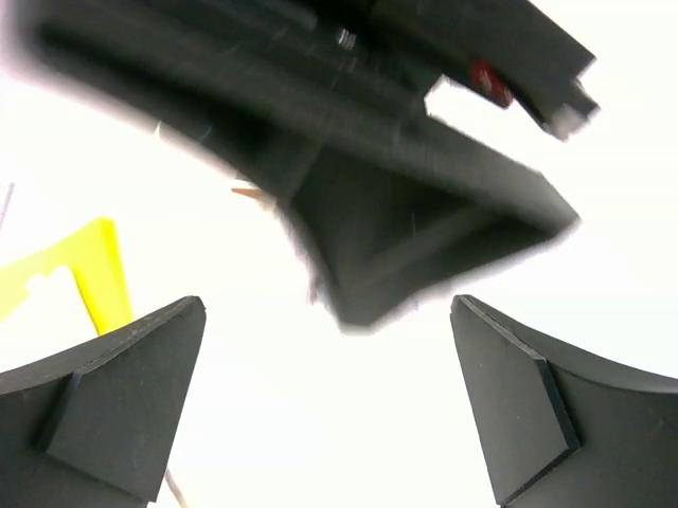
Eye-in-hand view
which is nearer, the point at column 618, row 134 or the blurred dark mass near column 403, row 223 the blurred dark mass near column 403, row 223
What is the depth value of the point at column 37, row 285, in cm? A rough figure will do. about 42 centimetres
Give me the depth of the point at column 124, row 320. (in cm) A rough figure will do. about 39 centimetres
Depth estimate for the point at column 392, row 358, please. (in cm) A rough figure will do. about 32 centimetres
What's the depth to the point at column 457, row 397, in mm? about 301 millimetres
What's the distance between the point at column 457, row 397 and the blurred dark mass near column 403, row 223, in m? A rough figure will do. about 0.24 metres
